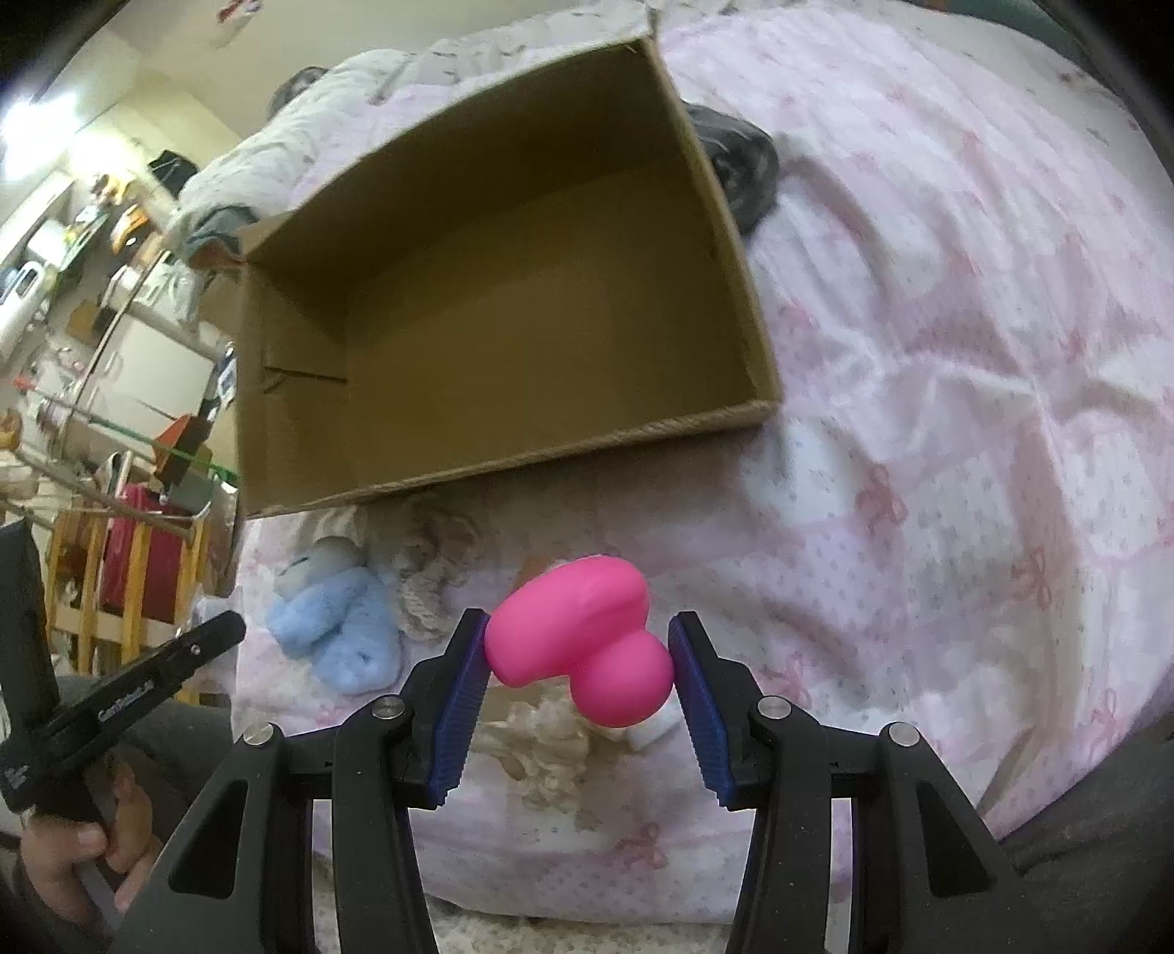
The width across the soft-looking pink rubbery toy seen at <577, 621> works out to 37 mm.
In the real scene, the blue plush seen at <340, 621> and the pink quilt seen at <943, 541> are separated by 308 mm, point to point.
